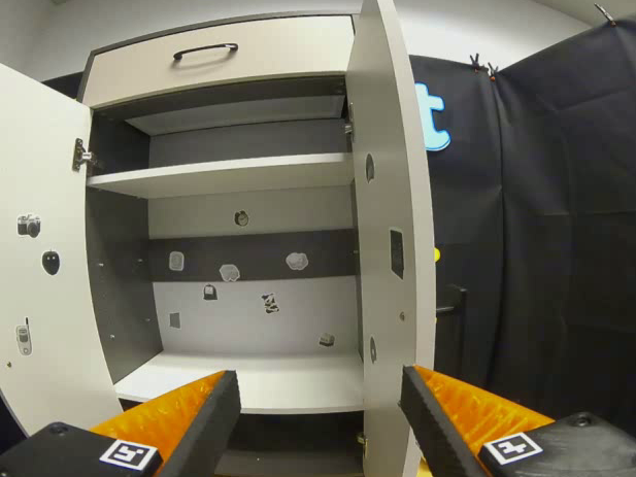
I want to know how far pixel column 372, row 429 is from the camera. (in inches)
16.4 inches from the camera.

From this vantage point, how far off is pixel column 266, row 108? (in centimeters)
It's roughly 61.1 centimeters from the lens.

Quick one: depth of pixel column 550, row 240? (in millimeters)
Pixel column 550, row 240 sits about 831 millimeters away.

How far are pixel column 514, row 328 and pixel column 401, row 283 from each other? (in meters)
Straight line: 0.970 meters.

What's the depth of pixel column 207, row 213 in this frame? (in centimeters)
Roughly 74.0 centimeters.

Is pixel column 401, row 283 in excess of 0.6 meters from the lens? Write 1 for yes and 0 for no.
0

